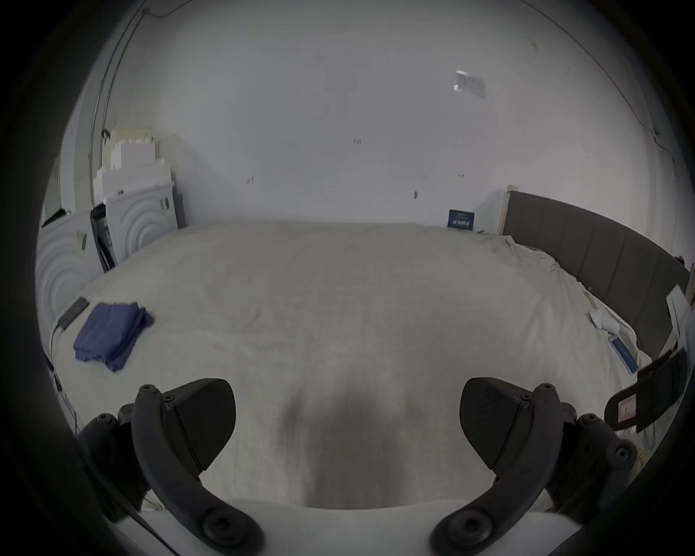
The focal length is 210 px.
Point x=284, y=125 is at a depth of 35.9 inches.
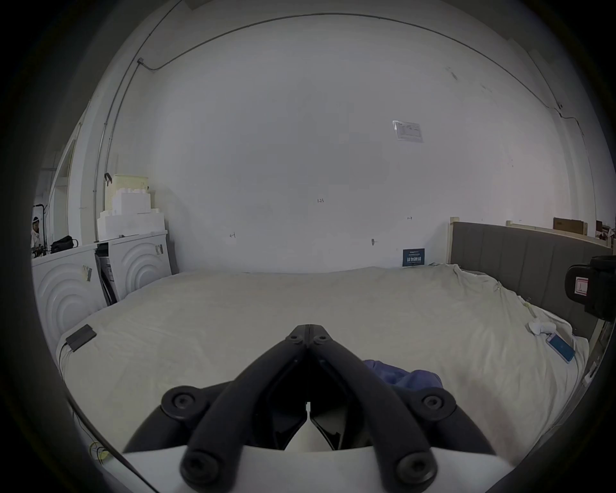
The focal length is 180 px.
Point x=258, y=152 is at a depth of 44.4 inches.
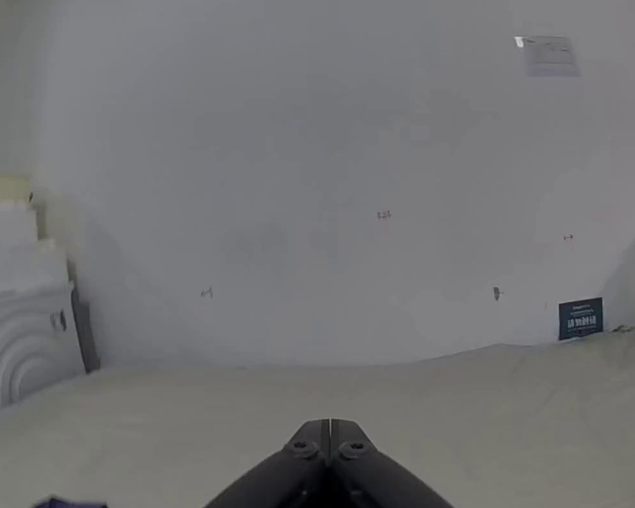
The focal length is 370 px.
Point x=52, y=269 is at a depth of 48.2 inches.
